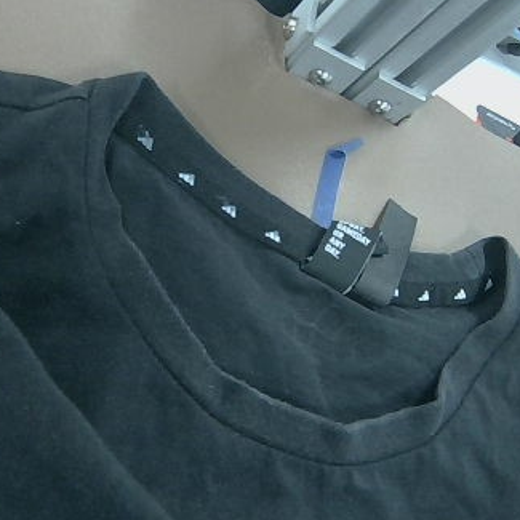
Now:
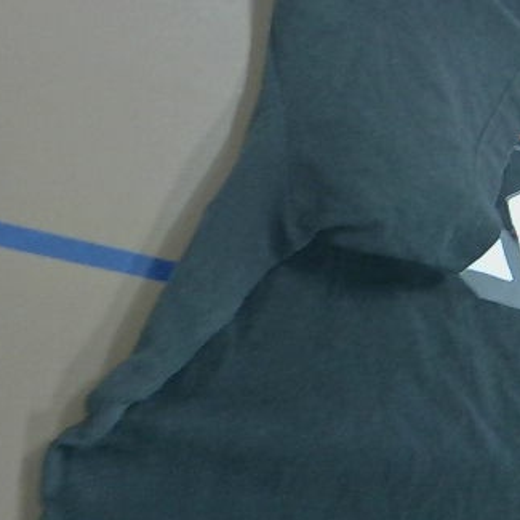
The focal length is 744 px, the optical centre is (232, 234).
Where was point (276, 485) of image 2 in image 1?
out of view
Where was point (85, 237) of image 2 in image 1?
out of view
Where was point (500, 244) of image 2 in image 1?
out of view
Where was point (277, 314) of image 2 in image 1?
out of view
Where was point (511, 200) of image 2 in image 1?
out of view
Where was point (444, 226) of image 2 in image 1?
out of view
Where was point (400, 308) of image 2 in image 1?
out of view
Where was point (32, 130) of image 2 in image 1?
out of view
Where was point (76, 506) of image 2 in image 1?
out of view
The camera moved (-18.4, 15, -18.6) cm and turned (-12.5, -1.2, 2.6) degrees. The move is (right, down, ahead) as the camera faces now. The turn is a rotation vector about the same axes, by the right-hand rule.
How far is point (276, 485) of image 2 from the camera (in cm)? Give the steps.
Same point in image 1: out of view, so can't triangulate
Estimated depth ≈ 32.0 cm
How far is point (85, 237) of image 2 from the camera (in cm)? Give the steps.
Same point in image 1: out of view, so can't triangulate
Estimated depth ≈ 31.0 cm
